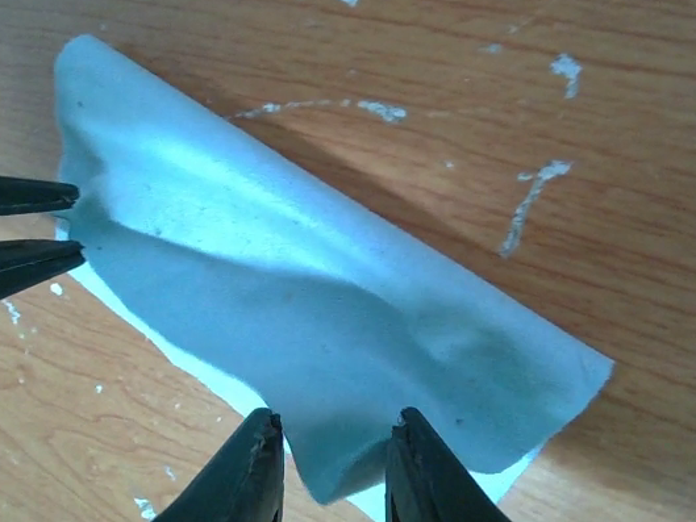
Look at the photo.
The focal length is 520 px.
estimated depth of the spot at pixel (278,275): 12.0 centimetres
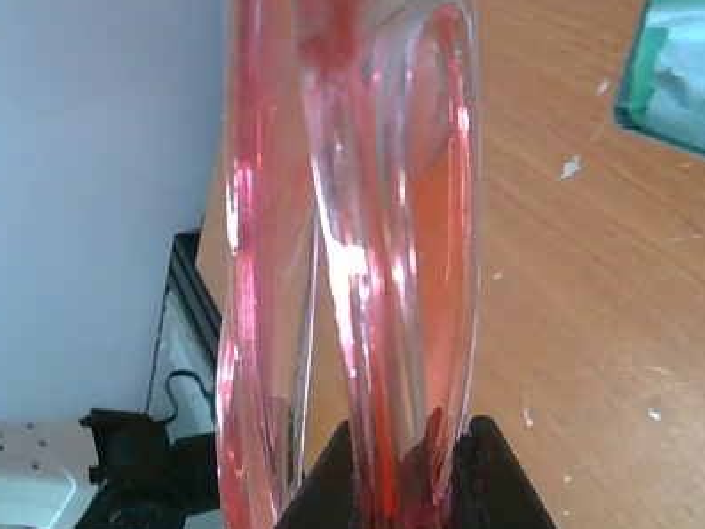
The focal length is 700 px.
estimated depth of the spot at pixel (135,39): 66.8 centimetres
